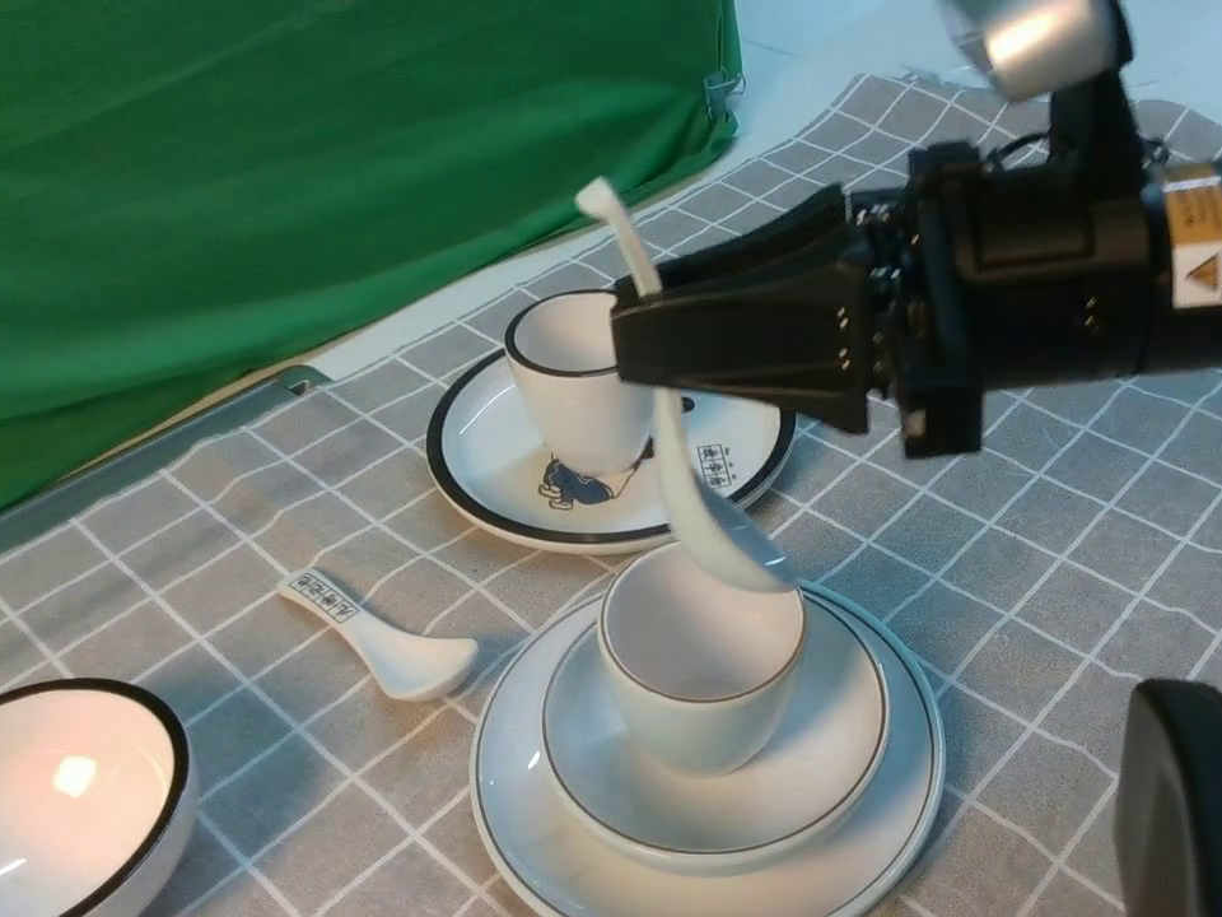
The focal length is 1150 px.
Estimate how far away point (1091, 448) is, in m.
0.610
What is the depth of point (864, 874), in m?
0.410
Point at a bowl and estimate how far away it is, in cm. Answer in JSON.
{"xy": [69, 749], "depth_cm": 42.7}
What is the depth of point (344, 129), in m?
0.661
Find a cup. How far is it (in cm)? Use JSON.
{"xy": [703, 638], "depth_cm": 42.5}
